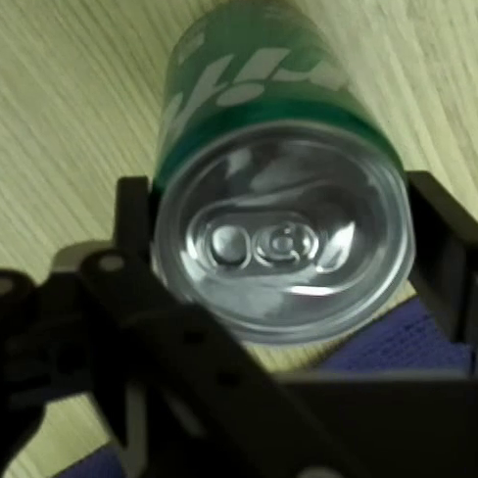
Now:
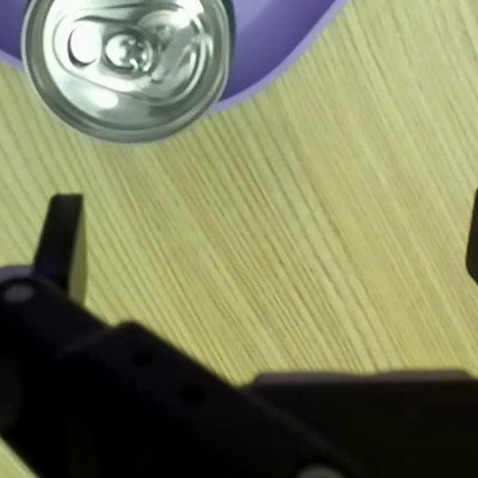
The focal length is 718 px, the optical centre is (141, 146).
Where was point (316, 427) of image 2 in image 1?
on the gripper
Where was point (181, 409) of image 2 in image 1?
on the gripper
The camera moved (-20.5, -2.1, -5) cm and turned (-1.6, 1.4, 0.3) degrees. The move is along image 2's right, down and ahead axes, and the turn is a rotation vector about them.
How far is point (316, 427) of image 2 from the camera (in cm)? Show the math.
Same point in image 1: it moves with the camera, so can't triangulate
Depth by eye: about 8.7 cm
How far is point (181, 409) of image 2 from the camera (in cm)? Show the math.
Same point in image 1: it moves with the camera, so can't triangulate
Depth by eye: about 8.4 cm
